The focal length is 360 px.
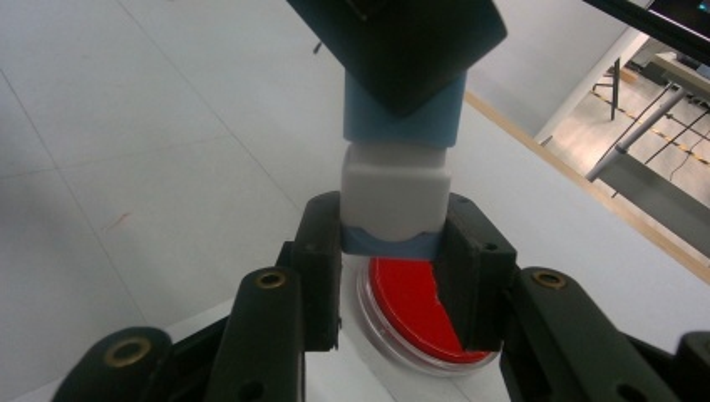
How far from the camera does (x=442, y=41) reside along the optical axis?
0.06 meters

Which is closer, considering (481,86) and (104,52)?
(104,52)

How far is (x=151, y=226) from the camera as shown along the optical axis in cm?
16.1

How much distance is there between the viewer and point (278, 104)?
26.8 cm

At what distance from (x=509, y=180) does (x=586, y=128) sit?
3.20m

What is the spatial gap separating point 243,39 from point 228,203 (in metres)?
0.20

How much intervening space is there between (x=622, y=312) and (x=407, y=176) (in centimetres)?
26.1

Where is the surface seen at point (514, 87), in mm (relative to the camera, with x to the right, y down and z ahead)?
(705, -496, 1582)

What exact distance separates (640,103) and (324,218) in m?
4.87

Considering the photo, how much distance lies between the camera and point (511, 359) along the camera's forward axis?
6.9cm

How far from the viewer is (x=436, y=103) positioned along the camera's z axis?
0.07 meters

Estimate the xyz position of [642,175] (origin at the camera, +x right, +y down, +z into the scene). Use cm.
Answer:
(115.7, -10.6, 144.6)

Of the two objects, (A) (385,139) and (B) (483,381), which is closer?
(A) (385,139)

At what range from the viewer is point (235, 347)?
2.05 inches

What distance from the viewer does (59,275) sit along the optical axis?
13.4 cm

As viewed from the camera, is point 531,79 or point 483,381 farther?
point 531,79

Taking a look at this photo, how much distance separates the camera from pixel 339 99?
1.016ft
